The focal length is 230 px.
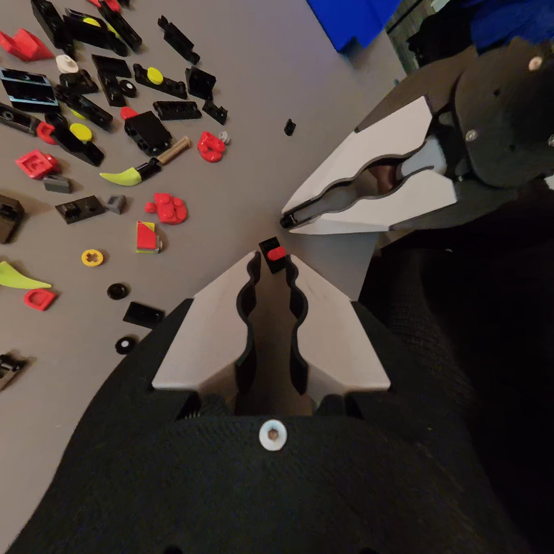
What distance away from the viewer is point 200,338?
0.08m

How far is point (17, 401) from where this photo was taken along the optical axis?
8.7cm

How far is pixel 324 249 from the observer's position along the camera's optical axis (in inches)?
8.36

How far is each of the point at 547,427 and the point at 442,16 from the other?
261.3 cm

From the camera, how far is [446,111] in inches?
5.37

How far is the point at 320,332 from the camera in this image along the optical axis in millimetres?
80

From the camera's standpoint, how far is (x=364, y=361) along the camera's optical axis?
0.231ft

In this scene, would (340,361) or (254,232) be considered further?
(254,232)

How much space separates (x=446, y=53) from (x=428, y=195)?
2.42 m

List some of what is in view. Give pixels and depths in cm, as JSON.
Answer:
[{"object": "small plate", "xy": [271, 259], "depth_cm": 16.9}, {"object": "blue bin", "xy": [344, 21], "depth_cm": 26.4}, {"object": "tabletop", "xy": [263, 90], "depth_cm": 19.8}]

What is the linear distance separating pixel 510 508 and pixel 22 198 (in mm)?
280

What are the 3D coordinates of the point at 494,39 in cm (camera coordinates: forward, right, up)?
(149.8, 140.0, 153.0)

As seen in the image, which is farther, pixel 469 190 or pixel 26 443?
pixel 469 190

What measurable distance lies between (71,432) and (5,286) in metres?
0.06

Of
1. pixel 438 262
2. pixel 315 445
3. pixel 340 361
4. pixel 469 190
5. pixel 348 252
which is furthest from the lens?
pixel 438 262

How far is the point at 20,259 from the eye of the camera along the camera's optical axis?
9.4 centimetres

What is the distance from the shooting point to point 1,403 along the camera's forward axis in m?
0.09

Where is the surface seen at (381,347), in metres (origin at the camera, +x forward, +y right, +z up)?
(0.075, 0.034, -0.023)
